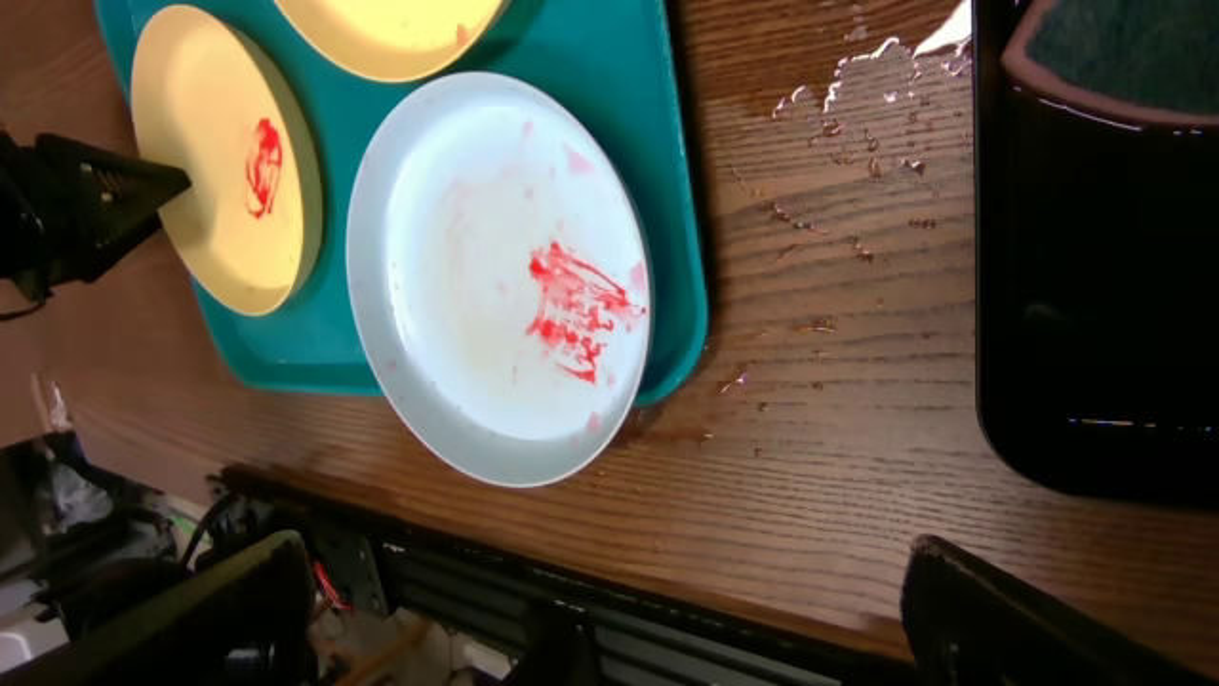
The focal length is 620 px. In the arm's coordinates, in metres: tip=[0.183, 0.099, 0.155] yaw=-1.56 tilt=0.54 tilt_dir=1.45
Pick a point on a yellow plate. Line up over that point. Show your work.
Yellow plate: at (221, 126)
Going straight down, the gripper lands at: (835, 300)
Gap right in the image ~ -0.391 m
Gap up in the image ~ 0.055 m
Image right, in the arm's axes = (cos(yaw), sin(yaw)) = (cos(-1.56), sin(-1.56)) = (0.011, -1.000)
Image up, in the arm's axes = (-sin(yaw), cos(yaw)) = (1.000, 0.011)
Move = gap right * image right + gap up * image up = -0.391 * (0.011, -1.000) + 0.055 * (1.000, 0.011) = (0.051, 0.392) m
New position = tip + move = (0.183, 0.099) + (0.051, 0.392) = (0.234, 0.491) m
Length of the move = sqrt(0.051**2 + 0.392**2) = 0.395 m
Lined up before moving (within 0.02 m)? 0.395 >= 0.02, so no
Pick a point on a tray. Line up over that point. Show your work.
Tray: at (585, 48)
Going straight down, the gripper lands at: (835, 300)
Gap right in the image ~ -0.110 m
Gap up in the image ~ 0.088 m
Image right, in the arm's axes = (cos(yaw), sin(yaw)) = (cos(-1.56), sin(-1.56)) = (0.011, -1.000)
Image up, in the arm's axes = (-sin(yaw), cos(yaw)) = (1.000, 0.011)
Move = gap right * image right + gap up * image up = -0.110 * (0.011, -1.000) + 0.088 * (1.000, 0.011) = (0.087, 0.111) m
New position = tip + move = (0.183, 0.099) + (0.087, 0.111) = (0.270, 0.210) m
Length of the move = sqrt(0.087**2 + 0.111**2) = 0.141 m
Lined up before moving (within 0.02 m)? 0.141 >= 0.02, so no
